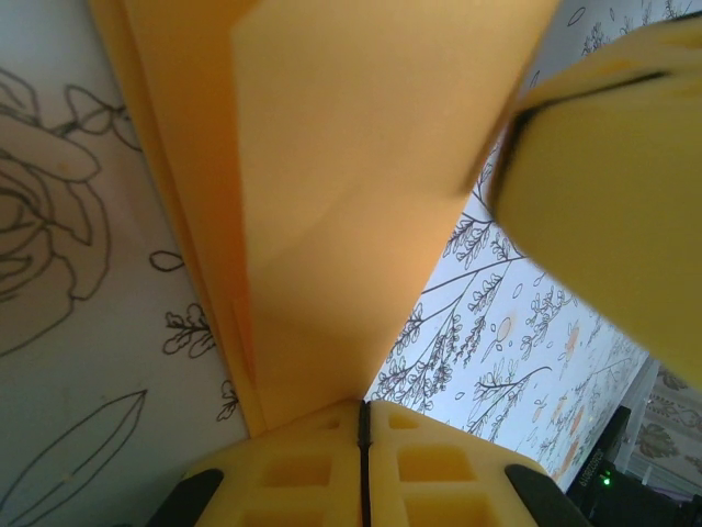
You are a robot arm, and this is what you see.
| pixel <278, 296> range from camera | 63 millimeters |
| pixel <630, 445> depth (from camera) | 585 millimeters |
| pixel <630, 445> to pixel <335, 247> dist | 695 millimeters |
| pixel <335, 247> z-depth | 64 millimeters |
